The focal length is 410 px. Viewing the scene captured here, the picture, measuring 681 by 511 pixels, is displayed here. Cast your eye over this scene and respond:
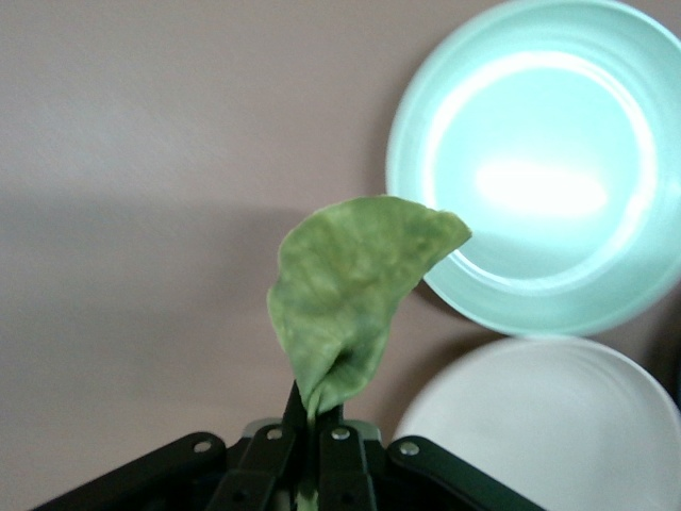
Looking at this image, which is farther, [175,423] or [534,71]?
[175,423]

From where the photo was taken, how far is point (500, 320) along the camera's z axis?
25.5 centimetres

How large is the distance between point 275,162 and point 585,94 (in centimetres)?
20.0

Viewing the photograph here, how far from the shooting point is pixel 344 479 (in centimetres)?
9.4

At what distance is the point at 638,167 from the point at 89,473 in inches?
16.65

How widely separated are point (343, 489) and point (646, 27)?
11.72 inches

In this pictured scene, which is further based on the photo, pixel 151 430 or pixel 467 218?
pixel 151 430

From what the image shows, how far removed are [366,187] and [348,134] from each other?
0.035 m

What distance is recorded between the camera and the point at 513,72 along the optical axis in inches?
9.94

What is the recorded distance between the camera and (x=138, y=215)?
10.44 inches

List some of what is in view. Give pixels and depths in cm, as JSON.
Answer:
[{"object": "mint-green plate", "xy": [532, 170], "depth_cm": 26.0}, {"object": "beige-pink plate", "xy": [543, 426], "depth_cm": 27.7}, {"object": "lettuce leaf", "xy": [351, 293], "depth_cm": 14.2}]

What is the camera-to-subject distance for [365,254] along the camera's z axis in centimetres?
14.7

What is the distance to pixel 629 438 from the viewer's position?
275 millimetres

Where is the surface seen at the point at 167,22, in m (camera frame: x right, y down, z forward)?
(-0.108, -0.145, 0.250)

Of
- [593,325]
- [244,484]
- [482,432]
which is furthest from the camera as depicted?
[482,432]

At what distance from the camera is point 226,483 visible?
9.2 centimetres

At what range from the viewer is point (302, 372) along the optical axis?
0.412 ft

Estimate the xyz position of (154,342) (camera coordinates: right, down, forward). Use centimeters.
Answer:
(-12.7, 5.5, 27.6)
